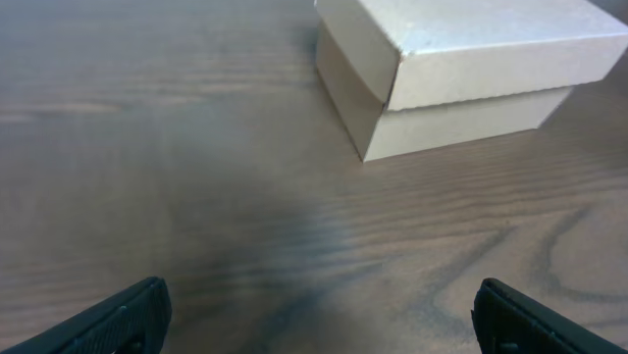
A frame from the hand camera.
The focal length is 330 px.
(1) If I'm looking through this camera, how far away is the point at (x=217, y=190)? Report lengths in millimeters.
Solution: Around 247 millimeters.
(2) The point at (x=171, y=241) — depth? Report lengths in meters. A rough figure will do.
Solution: Around 0.22 meters.
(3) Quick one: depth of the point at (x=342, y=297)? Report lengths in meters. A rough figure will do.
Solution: Around 0.21 meters.
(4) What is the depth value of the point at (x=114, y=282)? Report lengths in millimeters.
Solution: Around 203 millimeters.
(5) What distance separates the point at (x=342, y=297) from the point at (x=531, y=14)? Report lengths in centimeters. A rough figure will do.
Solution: Around 24 centimeters.
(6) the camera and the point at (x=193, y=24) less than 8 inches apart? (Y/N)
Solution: N.
